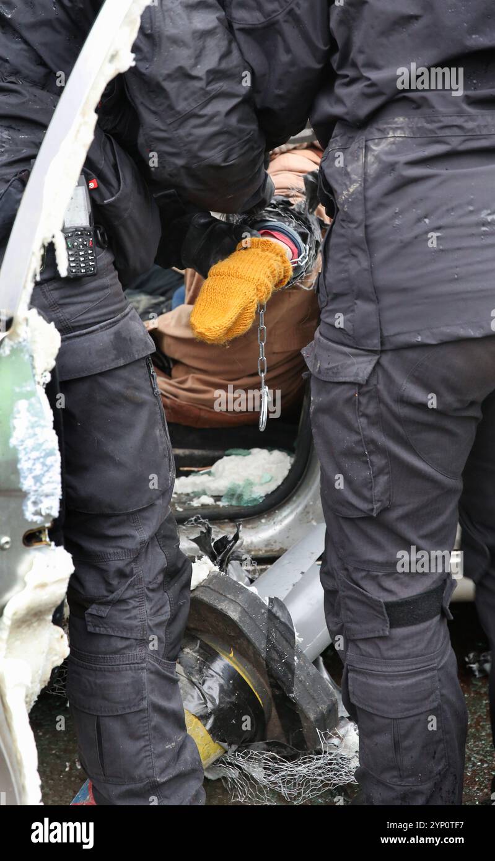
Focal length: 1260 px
Question: How far is the handheld radio from where the picture was taken?
Answer: 1.83 meters

Question: How far are the handheld radio seen at (x=80, y=232) and the black tactical glove seen at (x=211, y=241) from each other?
Answer: 0.37 meters

Question: quick q: the dark navy trousers seen at (x=119, y=547) under 4 meters from the cam? (yes/no)
Answer: Yes

Question: Not the pixel distance, the real one: how far is the dark navy trousers seen at (x=119, y=547) from the spot at pixel (x=18, y=47)?
Answer: 0.75 meters

Question: At what distance from the camera does the spot at pixel (x=215, y=50) appear?
Answer: 1.82 meters

Question: What's the camera's distance to the black tactical glove seen at (x=211, y=241)?
Answer: 2.15 meters

